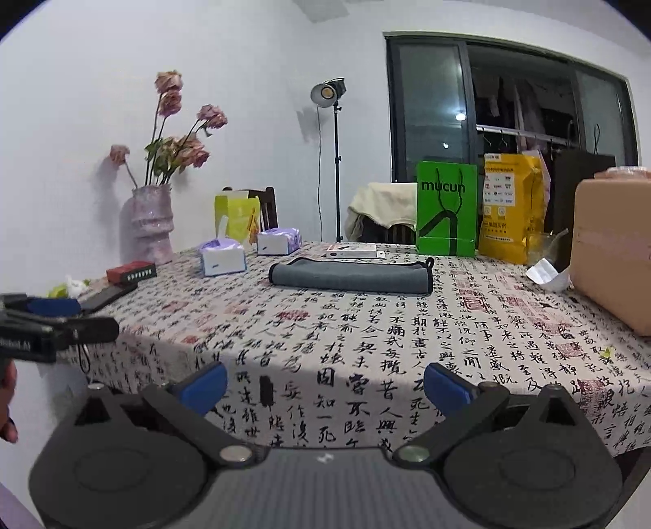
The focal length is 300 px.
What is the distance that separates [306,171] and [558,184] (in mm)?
1687

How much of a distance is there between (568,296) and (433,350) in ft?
1.25

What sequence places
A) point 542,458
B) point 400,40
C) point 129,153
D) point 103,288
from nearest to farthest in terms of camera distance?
point 542,458 < point 103,288 < point 129,153 < point 400,40

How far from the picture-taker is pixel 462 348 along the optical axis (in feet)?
1.02

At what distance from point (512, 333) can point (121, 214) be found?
0.99 m

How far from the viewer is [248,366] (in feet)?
1.00

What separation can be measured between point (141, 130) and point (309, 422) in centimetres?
98.1

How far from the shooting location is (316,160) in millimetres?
1992

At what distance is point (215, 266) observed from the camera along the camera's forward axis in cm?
63.1

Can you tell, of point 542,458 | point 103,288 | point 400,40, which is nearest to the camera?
point 542,458

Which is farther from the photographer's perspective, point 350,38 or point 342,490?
point 350,38

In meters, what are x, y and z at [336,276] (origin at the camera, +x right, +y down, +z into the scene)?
(0.013, -0.026, 0.518)

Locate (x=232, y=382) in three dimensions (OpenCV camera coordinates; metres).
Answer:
(-0.109, 0.102, 0.321)

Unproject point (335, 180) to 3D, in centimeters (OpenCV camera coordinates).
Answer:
(4.7, -78.4, 203.2)

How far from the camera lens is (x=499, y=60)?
6.811 feet

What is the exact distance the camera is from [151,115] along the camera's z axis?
2.490ft

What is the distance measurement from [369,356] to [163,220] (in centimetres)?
74.7

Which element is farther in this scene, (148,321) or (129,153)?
(129,153)

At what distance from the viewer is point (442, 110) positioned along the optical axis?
76.12 inches

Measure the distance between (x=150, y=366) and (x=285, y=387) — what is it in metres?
0.22

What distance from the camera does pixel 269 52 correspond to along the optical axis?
1.36m

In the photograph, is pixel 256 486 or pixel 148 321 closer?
pixel 256 486

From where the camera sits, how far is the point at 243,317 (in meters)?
0.41
